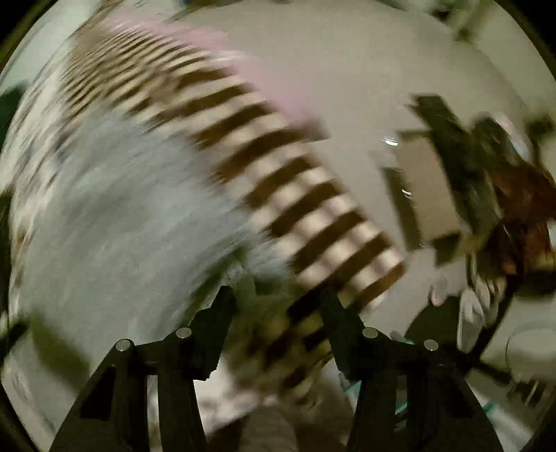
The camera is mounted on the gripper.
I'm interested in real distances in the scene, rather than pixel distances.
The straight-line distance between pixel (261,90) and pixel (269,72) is 2.6 centimeters.
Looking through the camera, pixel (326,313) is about 8.8 centimeters away.
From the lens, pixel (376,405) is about 4.0 centimeters away.
